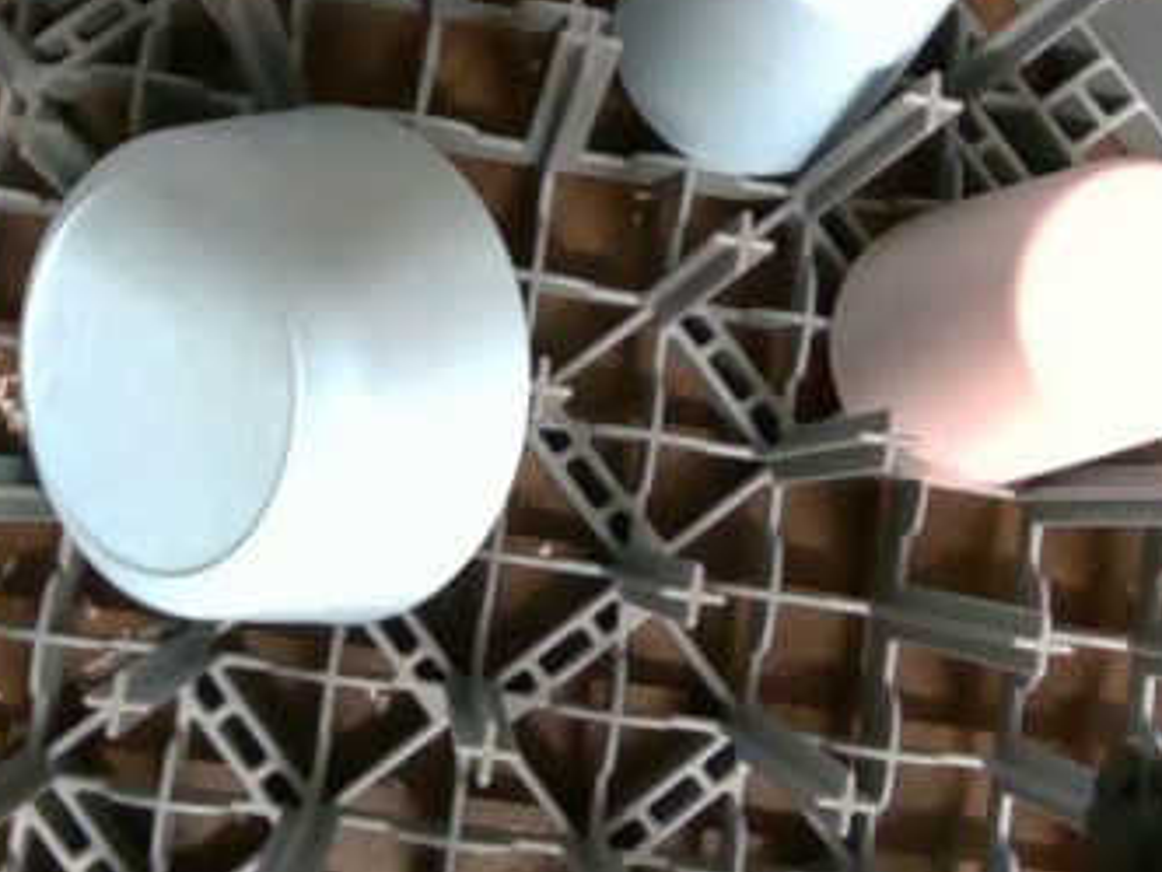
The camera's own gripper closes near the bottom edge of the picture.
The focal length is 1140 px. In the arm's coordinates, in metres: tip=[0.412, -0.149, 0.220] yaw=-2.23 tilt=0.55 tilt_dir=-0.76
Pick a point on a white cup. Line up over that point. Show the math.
White cup: at (274, 316)
Going straight down, the gripper lands at: (454, 654)
Error right in the picture ≈ -0.034 m
Error up in the picture ≈ 0.068 m
Picture right, in the arm's axes = (cos(yaw), sin(yaw)) = (cos(-2.23), sin(-2.23)) = (-0.612, -0.790)
Picture up, in the arm's axes = (-sin(yaw), cos(yaw)) = (0.790, -0.612)
Move = error right * picture right + error up * picture up = -0.034 * (-0.612, -0.790) + 0.068 * (0.790, -0.612) = (0.075, -0.015) m
New position = tip + move = (0.412, -0.149) + (0.075, -0.015) = (0.487, -0.164) m
Distance to move = sqrt(0.075^2 + (-0.015)^2) = 0.076 m
Already lined up (within 0.02 m)? 0.076 >= 0.02, so no
